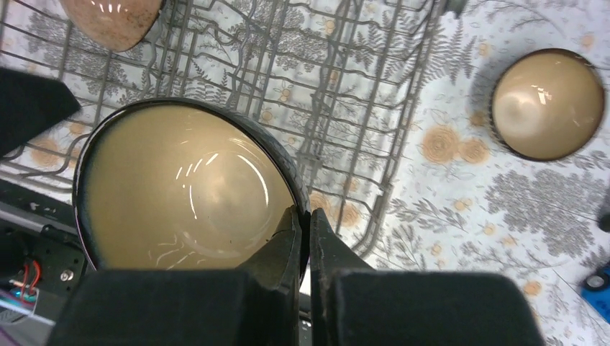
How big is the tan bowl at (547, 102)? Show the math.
Real size ≈ 10.8 cm
Opposite edges: (510, 67), (586, 142)
Size in pixels = √((586 − 510)² + (142 − 67)²) = 107 px
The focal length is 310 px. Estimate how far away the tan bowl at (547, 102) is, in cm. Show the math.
Distance = focal length × real size ÷ size in pixels = 310 × 10.8 ÷ 107 = 31.3 cm
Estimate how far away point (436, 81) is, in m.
0.370
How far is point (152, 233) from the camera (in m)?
0.173
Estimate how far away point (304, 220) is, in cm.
12.6
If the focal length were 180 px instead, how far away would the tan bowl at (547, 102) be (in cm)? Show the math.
Distance = focal length × real size ÷ size in pixels = 180 × 10.8 ÷ 107 = 18.2 cm
